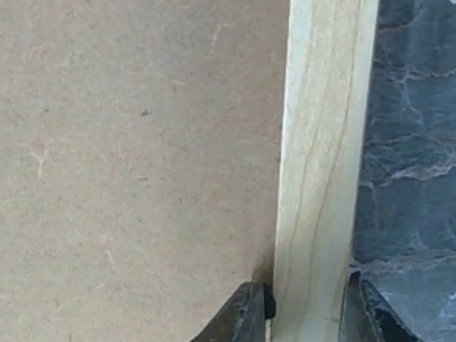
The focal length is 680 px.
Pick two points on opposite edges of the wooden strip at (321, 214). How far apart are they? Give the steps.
Actual size ≈ 1.6 cm
Endpoints: (278, 210), (352, 218)
Apparent size = √((352 - 278)² + (218 - 210)²) = 74 px
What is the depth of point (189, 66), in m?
0.13
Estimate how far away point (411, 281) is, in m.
0.16
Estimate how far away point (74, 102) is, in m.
0.14
